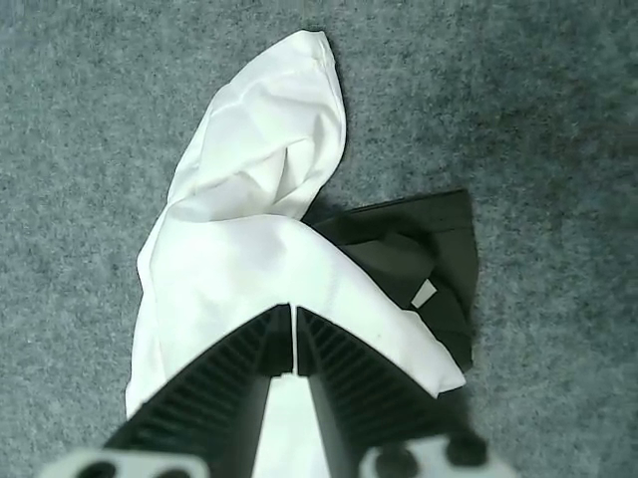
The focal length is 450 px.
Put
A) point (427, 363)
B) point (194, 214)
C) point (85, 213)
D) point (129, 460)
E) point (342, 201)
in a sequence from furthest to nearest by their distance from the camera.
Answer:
point (85, 213), point (342, 201), point (194, 214), point (427, 363), point (129, 460)

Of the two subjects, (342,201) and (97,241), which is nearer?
(342,201)

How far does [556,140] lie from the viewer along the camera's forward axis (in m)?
0.217

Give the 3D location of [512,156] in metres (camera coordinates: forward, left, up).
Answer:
(0.222, -0.096, 0.041)

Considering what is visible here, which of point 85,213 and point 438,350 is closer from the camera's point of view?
point 438,350

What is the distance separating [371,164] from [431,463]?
180 millimetres

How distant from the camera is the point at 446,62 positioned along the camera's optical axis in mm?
225

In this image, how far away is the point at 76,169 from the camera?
0.275 meters

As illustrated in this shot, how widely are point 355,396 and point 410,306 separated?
0.419 feet

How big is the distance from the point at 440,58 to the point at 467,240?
9.2cm

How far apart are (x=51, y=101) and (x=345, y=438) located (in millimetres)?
281

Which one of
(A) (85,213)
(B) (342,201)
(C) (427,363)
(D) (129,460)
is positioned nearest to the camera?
(D) (129,460)

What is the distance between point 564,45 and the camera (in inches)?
8.36

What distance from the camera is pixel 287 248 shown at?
21.1 centimetres

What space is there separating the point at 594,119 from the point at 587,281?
7.8 cm

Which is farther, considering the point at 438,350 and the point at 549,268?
the point at 549,268

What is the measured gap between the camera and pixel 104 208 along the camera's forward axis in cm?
27.4

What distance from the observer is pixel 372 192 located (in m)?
0.238

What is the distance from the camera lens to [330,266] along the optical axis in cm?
20.4

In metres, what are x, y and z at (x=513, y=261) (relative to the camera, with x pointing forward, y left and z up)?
(0.227, -0.099, -0.011)

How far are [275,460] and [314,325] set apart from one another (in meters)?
0.114

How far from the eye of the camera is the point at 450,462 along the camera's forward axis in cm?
7.4

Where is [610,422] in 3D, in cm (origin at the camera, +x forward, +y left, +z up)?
(22.5, -14.7, -9.2)
